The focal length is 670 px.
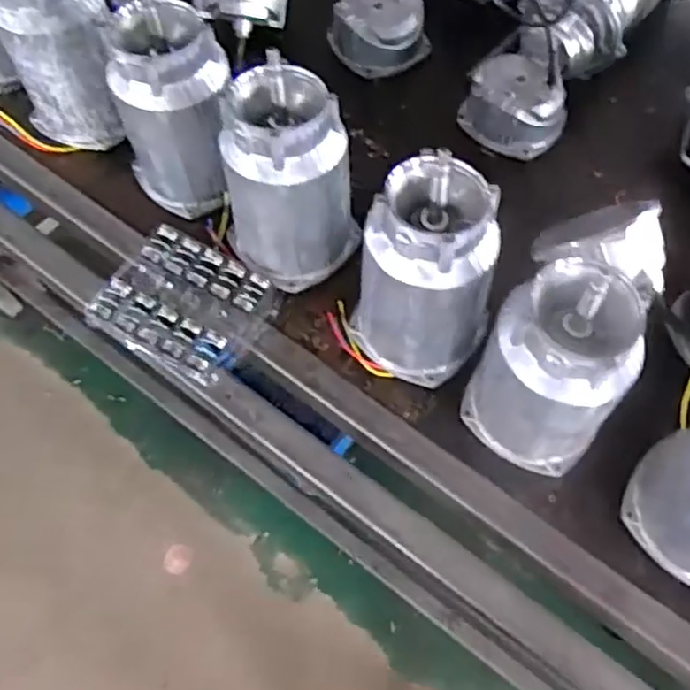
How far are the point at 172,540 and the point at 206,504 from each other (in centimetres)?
9.9

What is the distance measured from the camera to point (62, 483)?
1461 millimetres

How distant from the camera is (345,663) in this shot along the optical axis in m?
1.347

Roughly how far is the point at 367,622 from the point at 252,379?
81.7cm

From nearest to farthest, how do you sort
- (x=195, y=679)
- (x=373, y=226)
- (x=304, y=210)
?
1. (x=373, y=226)
2. (x=304, y=210)
3. (x=195, y=679)

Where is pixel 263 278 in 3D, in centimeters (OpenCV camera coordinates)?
(-8.8, -7.6, 74.8)

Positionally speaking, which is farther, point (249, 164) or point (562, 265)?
point (249, 164)

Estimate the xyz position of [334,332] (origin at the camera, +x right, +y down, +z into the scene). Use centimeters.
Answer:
(-0.9, -1.6, 73.3)

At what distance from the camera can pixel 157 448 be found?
158.2 cm

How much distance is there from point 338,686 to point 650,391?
37.18 inches

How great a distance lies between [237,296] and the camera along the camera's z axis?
2.424 ft

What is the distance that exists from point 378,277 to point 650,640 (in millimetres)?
410

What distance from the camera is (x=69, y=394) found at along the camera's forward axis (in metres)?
1.603

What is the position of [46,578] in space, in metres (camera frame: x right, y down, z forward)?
(-0.568, 0.442, 1.416)

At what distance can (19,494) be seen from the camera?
4.720ft

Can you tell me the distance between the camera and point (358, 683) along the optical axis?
133.1 centimetres

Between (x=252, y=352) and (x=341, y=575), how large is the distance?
2.661 feet

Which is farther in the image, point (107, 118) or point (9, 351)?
point (9, 351)

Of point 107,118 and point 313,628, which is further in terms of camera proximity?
point 313,628

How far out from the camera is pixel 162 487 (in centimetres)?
149.2

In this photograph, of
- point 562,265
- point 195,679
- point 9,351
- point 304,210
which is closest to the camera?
point 562,265

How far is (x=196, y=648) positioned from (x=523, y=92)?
1.172 m

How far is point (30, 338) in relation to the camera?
1.644 m
